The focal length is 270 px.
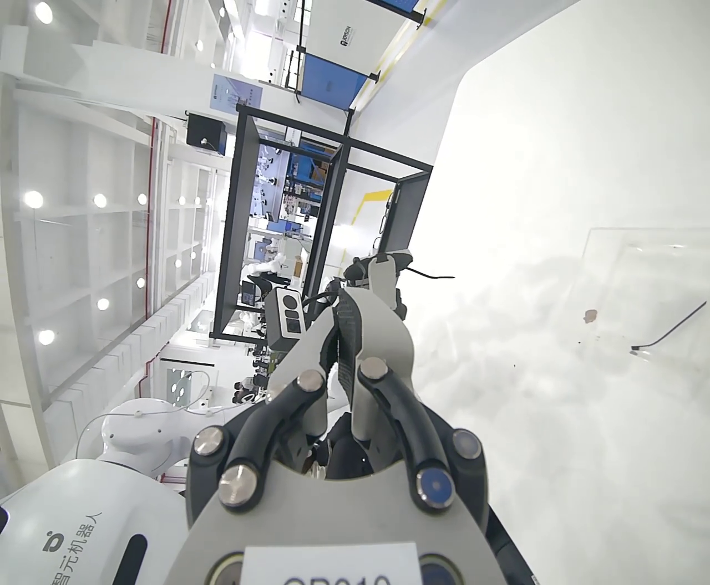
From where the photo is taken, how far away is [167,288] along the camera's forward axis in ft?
15.065

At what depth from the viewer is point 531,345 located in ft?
0.968

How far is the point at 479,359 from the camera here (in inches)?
14.39

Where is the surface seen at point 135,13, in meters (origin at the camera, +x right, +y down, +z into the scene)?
(-2.530, -3.226, 2.781)

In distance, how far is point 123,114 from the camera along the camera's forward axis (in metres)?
3.111

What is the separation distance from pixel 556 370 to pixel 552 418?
0.047 m

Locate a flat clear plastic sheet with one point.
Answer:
(627, 265)

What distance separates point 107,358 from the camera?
311.6 cm

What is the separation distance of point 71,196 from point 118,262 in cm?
108.5

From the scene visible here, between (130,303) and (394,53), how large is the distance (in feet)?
15.566

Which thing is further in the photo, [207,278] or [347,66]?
[207,278]

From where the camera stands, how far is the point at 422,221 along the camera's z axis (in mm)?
589

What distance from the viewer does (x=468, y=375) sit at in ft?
1.246

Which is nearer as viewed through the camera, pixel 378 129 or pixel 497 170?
pixel 497 170

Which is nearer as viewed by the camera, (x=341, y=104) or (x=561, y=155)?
(x=561, y=155)

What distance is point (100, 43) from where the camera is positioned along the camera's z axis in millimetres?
2428

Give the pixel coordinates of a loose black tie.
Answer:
[668,332]

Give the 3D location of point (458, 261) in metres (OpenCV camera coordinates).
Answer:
(0.182, -0.037, 0.447)

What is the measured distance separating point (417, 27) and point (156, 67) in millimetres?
2744
